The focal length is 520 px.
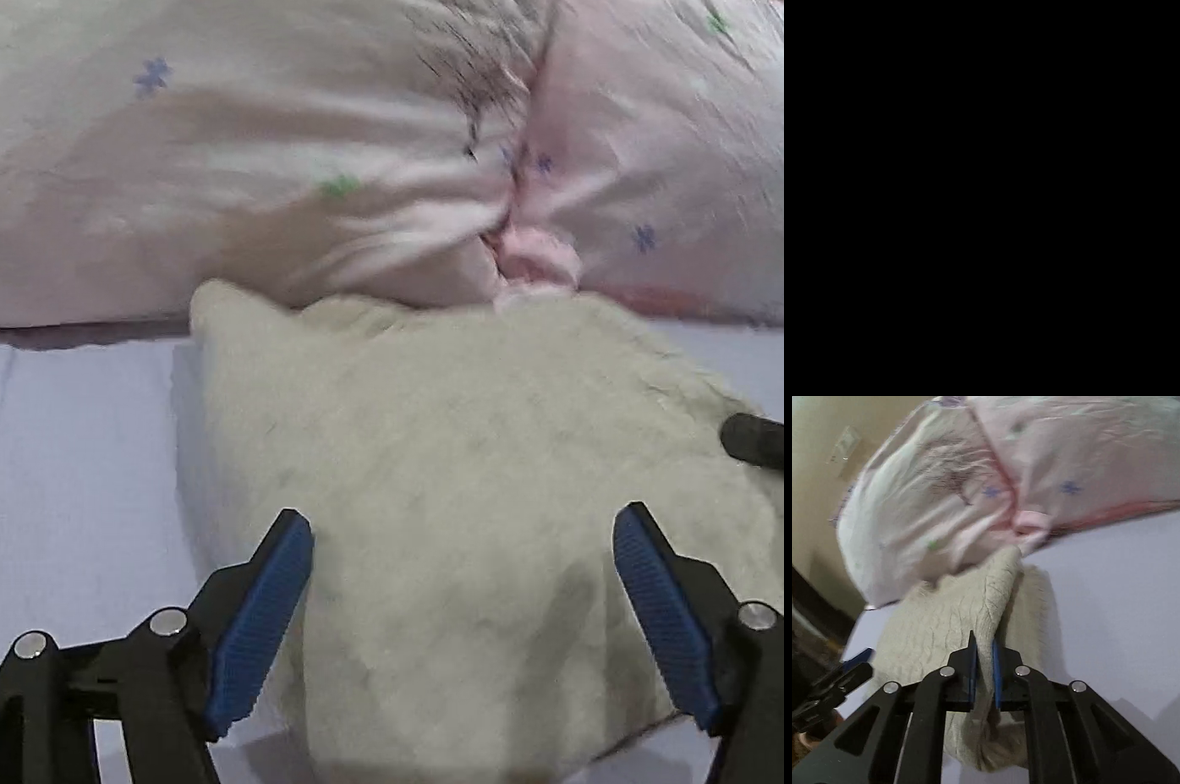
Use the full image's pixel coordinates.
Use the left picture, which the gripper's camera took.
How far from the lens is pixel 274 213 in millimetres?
264

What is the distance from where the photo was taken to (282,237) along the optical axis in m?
0.277

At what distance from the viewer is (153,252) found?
253 millimetres

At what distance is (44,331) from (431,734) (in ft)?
0.946

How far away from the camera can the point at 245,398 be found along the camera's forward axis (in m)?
0.183

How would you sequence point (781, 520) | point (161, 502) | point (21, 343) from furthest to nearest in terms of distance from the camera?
point (21, 343), point (161, 502), point (781, 520)

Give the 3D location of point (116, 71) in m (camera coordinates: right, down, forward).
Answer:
(-0.142, -0.153, 0.193)

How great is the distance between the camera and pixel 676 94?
30.5 cm

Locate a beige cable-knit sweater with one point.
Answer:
(467, 507)

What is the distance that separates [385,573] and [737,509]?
0.133m

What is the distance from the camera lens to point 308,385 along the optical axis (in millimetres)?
187

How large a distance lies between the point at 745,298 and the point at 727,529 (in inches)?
15.80

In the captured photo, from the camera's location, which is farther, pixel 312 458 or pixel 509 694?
pixel 312 458

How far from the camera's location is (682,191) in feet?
1.144

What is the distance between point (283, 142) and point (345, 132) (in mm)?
35

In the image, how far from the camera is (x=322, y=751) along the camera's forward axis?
0.107 m

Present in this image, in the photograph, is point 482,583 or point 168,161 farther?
point 168,161

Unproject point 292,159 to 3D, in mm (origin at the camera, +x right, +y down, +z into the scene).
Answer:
(-55, -122, 253)
